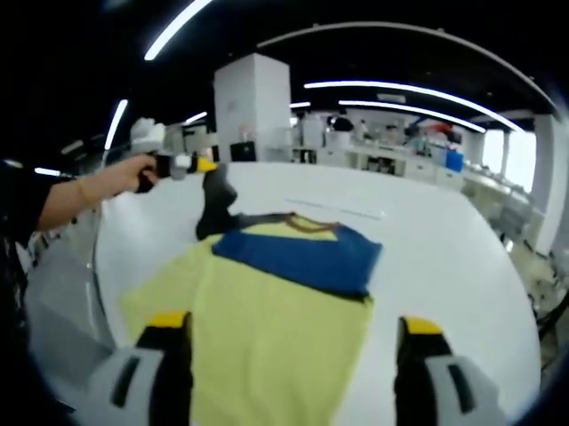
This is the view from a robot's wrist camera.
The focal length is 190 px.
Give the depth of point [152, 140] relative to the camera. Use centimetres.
Depth: 23.3 cm.
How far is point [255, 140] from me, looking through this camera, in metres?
Maybe 2.576 m.
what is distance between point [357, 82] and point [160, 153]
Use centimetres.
My estimate is 510.5 cm.
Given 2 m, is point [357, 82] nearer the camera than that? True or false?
False.
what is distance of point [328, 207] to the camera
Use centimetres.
Around 53.0 cm.
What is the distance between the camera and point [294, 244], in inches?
The depth is 14.2 in.
